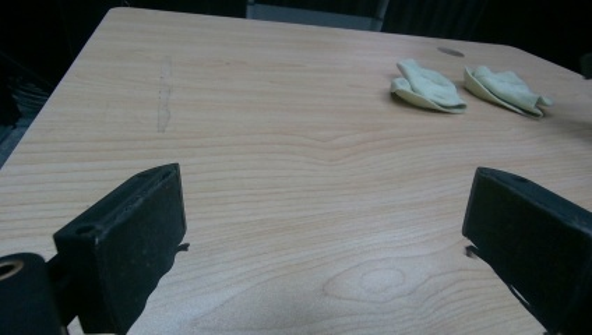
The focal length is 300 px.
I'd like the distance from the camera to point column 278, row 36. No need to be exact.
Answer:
about 45cm
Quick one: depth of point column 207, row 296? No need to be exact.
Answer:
about 13cm
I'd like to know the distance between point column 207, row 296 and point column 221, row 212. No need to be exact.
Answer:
about 5cm
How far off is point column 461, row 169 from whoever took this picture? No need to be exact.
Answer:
about 24cm
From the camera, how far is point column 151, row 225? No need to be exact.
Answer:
about 7cm
